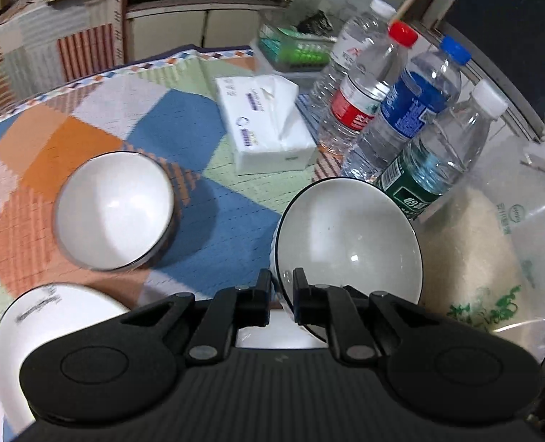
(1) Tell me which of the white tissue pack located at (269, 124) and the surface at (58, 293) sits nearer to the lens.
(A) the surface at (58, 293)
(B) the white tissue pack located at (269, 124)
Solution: (A)
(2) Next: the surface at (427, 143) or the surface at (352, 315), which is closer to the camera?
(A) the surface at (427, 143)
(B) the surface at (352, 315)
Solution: (B)
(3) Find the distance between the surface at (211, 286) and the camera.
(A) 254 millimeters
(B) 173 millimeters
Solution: (A)
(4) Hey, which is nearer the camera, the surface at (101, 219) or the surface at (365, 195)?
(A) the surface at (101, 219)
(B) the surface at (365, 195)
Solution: (B)
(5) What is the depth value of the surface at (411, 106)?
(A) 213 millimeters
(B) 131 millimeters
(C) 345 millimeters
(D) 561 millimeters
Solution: (A)
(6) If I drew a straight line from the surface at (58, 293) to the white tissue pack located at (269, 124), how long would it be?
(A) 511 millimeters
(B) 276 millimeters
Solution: (B)
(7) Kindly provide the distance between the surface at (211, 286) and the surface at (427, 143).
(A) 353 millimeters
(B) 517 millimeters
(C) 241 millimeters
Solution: (C)
